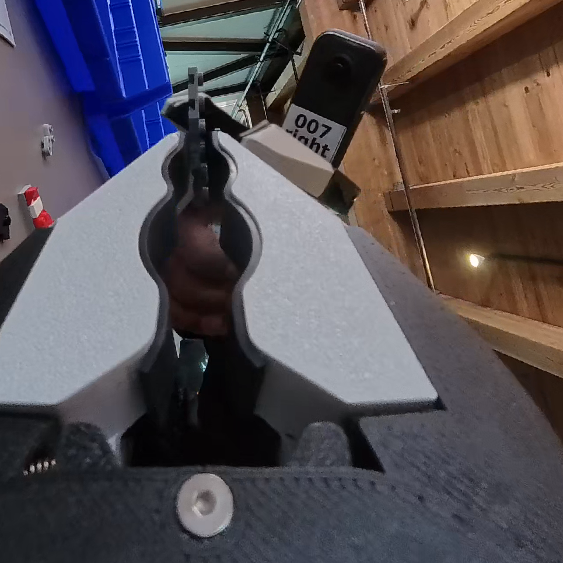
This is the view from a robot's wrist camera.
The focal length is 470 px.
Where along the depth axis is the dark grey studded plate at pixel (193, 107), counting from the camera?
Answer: 0.137 m.
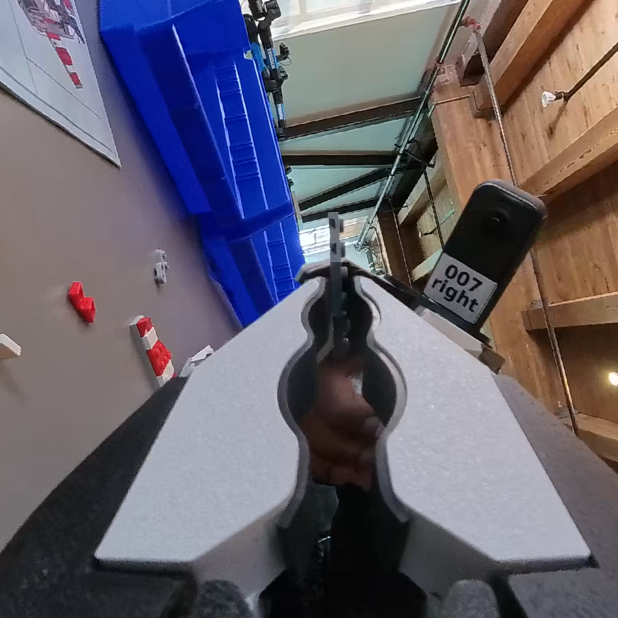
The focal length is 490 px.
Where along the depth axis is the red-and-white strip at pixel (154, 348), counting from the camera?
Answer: 0.277 m.
